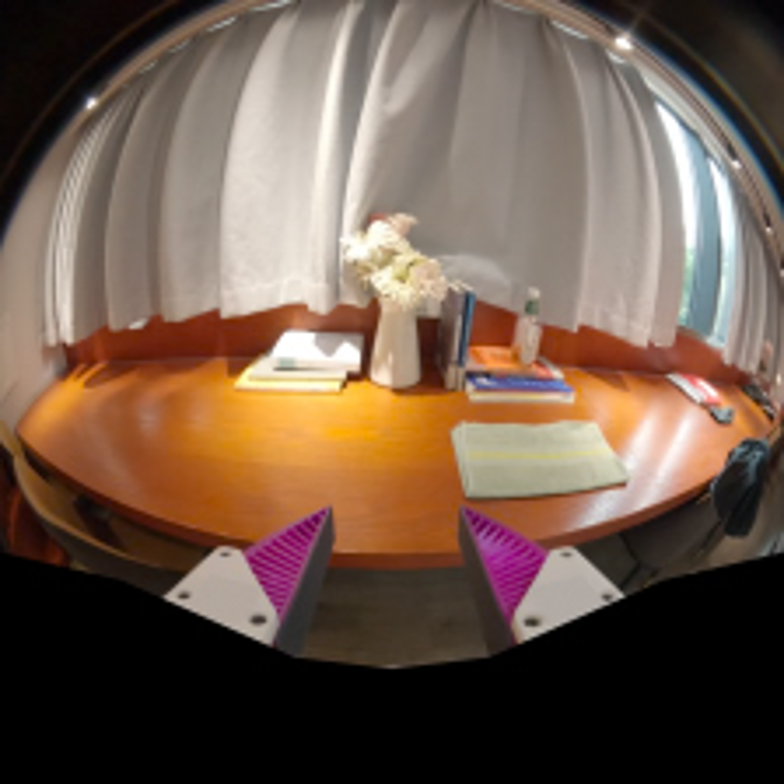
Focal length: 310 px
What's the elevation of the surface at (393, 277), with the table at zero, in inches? 10.5
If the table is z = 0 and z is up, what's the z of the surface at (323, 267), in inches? 11.1
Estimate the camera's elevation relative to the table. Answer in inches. 14.1
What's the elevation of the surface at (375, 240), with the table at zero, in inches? 13.4
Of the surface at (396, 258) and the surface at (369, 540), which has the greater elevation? surface at (396, 258)
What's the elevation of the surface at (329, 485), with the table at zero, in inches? 0.0
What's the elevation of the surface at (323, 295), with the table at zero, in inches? 8.6
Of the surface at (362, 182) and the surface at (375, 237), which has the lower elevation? surface at (375, 237)
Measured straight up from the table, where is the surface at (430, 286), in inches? 10.0
